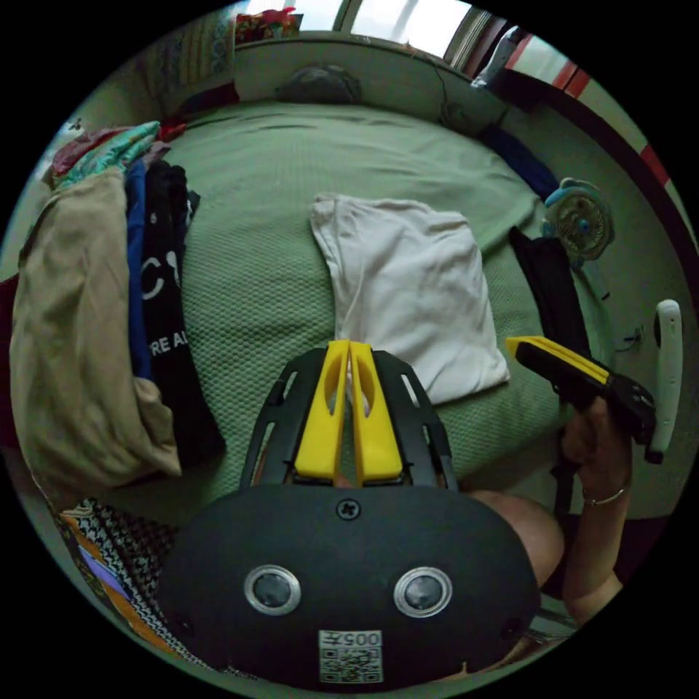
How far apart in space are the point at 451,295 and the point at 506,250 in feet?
0.807

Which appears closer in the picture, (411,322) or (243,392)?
(243,392)

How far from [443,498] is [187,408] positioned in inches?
8.31

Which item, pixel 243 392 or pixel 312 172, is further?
pixel 312 172

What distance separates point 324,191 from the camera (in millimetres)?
273

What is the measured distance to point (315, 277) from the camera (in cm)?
23.6

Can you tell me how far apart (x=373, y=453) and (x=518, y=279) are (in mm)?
447

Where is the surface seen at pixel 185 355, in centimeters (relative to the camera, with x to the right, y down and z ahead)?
(-16.1, -0.1, 15.8)

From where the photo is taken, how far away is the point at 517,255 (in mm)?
326

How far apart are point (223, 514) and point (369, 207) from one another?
1.155 feet

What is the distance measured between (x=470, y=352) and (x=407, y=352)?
0.096 metres

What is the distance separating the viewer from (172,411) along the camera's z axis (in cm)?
13.7

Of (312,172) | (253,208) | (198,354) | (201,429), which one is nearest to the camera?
(201,429)

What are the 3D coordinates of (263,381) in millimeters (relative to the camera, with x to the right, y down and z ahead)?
(-96, 27, 207)

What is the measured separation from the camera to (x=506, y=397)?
0.827 ft

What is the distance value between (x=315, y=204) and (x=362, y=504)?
1.054 feet

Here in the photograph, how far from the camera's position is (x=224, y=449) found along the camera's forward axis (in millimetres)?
187

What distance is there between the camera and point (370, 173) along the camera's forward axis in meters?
0.312

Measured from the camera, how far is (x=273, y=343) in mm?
214

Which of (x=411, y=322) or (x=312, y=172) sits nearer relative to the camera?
(x=411, y=322)

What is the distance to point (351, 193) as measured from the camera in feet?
0.931

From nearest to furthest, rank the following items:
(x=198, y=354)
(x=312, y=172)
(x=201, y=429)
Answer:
(x=201, y=429)
(x=198, y=354)
(x=312, y=172)

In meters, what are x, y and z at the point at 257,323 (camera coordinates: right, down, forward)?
(-0.106, -0.036, 0.212)
